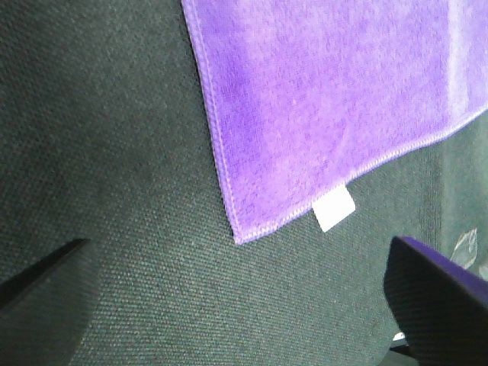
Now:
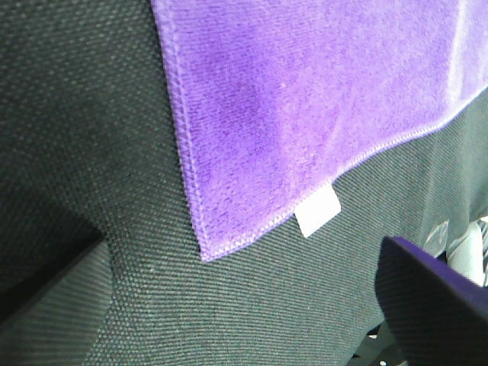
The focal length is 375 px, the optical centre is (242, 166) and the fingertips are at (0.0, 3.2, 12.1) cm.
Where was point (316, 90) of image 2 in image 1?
[323, 106]
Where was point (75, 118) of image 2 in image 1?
[141, 127]
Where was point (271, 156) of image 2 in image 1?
[288, 159]
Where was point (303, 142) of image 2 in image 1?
[316, 149]
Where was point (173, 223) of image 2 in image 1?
[209, 209]
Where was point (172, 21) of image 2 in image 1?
[207, 59]
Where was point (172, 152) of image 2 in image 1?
[208, 154]
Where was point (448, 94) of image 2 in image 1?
[451, 106]
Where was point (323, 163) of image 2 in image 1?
[335, 166]
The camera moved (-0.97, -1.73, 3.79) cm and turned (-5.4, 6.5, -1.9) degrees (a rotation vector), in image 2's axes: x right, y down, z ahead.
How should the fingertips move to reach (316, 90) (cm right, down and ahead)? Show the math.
In image 1: (323, 106)
Lens distortion: small
With the camera's turn undone = (323, 106) rotated by (5.4, -6.5, 1.9) degrees = (283, 73)
Parallax in x = 283 - 316 = -33 px
Pixels from centre = 283 - 242 = 41 px
Depth = (focal length * move right - pixels from centre * move ahead) / parallax = (375 * (-0.97) - 41 * 3.79) / (-33) = (-363.75 - 155.39) / (-33) = -519.14 / (-33) = 15.7 cm
Right of the camera = (x - centre x) * depth / focal length = (316 - 242) * 15.7 / 375 = 3.1 cm
Down from the camera = (y - centre y) * depth / focal length = (90 - 166) * 15.7 / 375 = -3.2 cm
Offset = (right, down, depth) - fingertips = (3.1, -3.2, 15.7) - (0.0, 3.2, 12.1) = (3.1, -6.4, 3.6) cm
Would closing now pinch that exact spot? no
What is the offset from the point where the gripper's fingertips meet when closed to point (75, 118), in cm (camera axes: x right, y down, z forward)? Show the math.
In image 1: (141, 127)
Lens distortion: small
With the camera's turn undone = (141, 127) rotated by (5.4, -6.5, 1.9) degrees = (94, 84)
Parallax in y = 84 - 118 = -34 px
Pixels from centre = 84 - 166 = -82 px
Depth = (focal length * move down - pixels from centre * move ahead) / parallax = (375 * (-1.73) - (-82) * 3.79) / (-34) = (-648.75 - (-310.78)) / (-34) = -337.97 / (-34) = 9.9 cm
Right of the camera = (x - centre x) * depth / focal length = (75 - 242) * 9.9 / 375 = -4.4 cm
Down from the camera = (y - centre y) * depth / focal length = (118 - 166) * 9.9 / 375 = -1.3 cm
Offset = (right, down, depth) - fingertips = (-4.4, -1.3, 9.9) - (0.0, 3.2, 12.1) = (-4.4, -4.5, -2.2) cm
Would closing now pinch that exact spot? no
